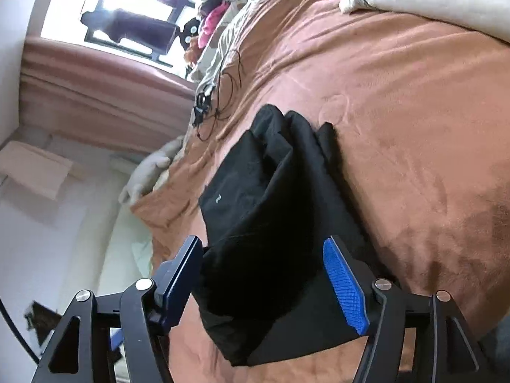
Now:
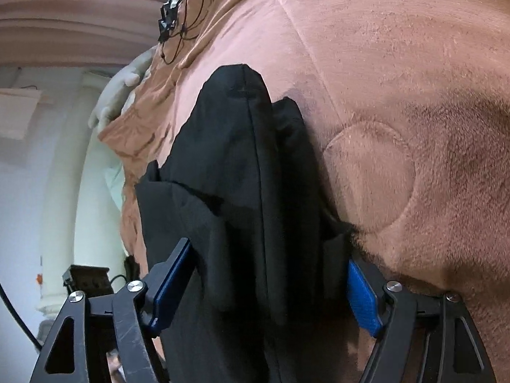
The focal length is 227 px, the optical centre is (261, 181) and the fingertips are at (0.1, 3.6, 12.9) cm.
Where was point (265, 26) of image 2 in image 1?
[285, 92]
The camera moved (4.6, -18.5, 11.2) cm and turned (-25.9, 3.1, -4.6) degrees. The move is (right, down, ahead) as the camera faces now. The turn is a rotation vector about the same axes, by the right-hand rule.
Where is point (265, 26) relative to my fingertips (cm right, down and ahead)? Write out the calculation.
In image 1: (285, 92)
Lens distortion: too large to triangulate
Estimated depth ≈ 20.4 cm
Right of the camera ≈ 0.4 cm
Down from the camera ≈ -16.7 cm
From the fingertips = (right, down, depth) - fingertips = (0.4, -16.7, 20.4) - (0.1, 3.6, 12.9) = (0.3, -20.3, 7.5) cm
Between the fingers? no
